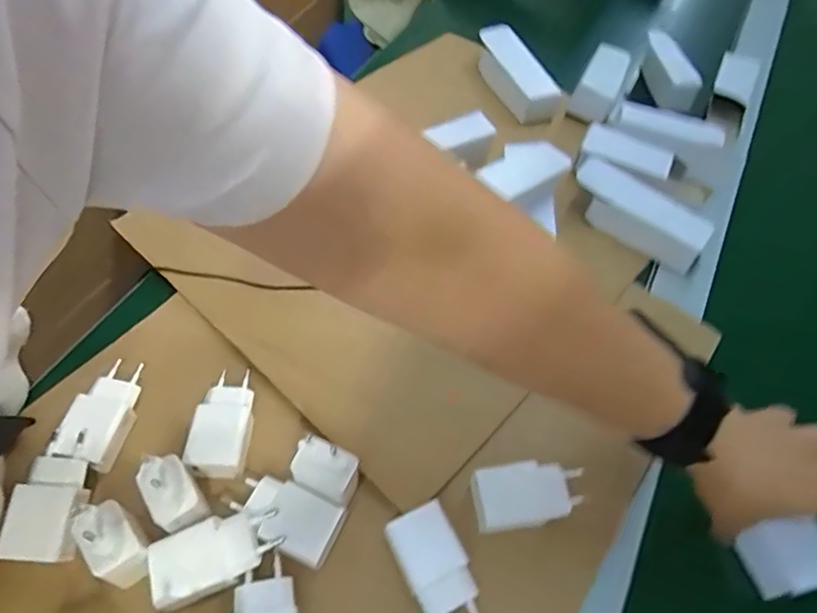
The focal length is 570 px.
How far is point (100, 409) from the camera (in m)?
0.398
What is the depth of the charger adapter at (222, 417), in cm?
41.7
